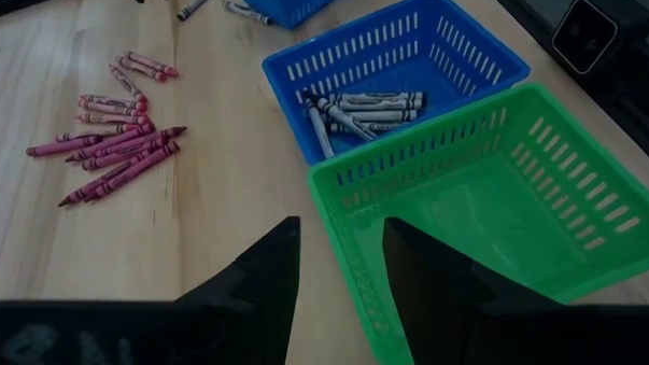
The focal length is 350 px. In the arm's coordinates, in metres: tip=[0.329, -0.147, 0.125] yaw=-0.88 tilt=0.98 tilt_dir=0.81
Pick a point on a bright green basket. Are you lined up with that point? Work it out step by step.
Bright green basket: pixel (496, 176)
Where the gripper would land if it went straight down: (361, 299)
Offset right in the picture: about 0.099 m
Offset up in the picture: about 0.091 m
Picture right, in the arm's axes = (cos(yaw), sin(yaw)) = (cos(-0.88), sin(-0.88)) = (0.637, -0.771)
Picture up, in the arm's axes = (-sin(yaw), cos(yaw)) = (0.771, 0.637)
Move = offset right * picture right + offset up * picture up = 0.099 * (0.637, -0.771) + 0.091 * (0.771, 0.637) = (0.133, -0.018) m
New position = tip + move = (0.329, -0.147) + (0.133, -0.018) = (0.462, -0.165) m
Distance to move = sqrt(0.133^2 + (-0.018)^2) = 0.134 m
Lined up (within 0.02 m)? 0.134 >= 0.02, so no
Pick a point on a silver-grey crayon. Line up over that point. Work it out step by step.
Silver-grey crayon: pixel (242, 10)
Where the gripper would land if it went straight down: (361, 299)
Offset right in the picture: about -0.110 m
Offset up in the picture: about 0.338 m
Picture right, in the arm's axes = (cos(yaw), sin(yaw)) = (cos(-0.88), sin(-0.88)) = (0.637, -0.771)
Picture up, in the arm's axes = (-sin(yaw), cos(yaw)) = (0.771, 0.637)
Move = offset right * picture right + offset up * picture up = -0.110 * (0.637, -0.771) + 0.338 * (0.771, 0.637) = (0.191, 0.300) m
New position = tip + move = (0.329, -0.147) + (0.191, 0.300) = (0.520, 0.153) m
Distance to move = sqrt(0.191^2 + 0.300^2) = 0.356 m
Lined up to begin with (within 0.02 m)? 0.356 >= 0.02, so no
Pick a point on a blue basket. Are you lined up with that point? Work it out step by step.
Blue basket: pixel (417, 47)
Where the gripper would land if it went straight down: (361, 299)
Offset right in the picture: about 0.065 m
Offset up in the picture: about 0.218 m
Picture right, in the arm's axes = (cos(yaw), sin(yaw)) = (cos(-0.88), sin(-0.88)) = (0.637, -0.771)
Picture up, in the arm's axes = (-sin(yaw), cos(yaw)) = (0.771, 0.637)
Move = offset right * picture right + offset up * picture up = 0.065 * (0.637, -0.771) + 0.218 * (0.771, 0.637) = (0.209, 0.089) m
New position = tip + move = (0.329, -0.147) + (0.209, 0.089) = (0.538, -0.058) m
Distance to move = sqrt(0.209^2 + 0.089^2) = 0.227 m
Lined up (within 0.02 m)? 0.227 >= 0.02, so no
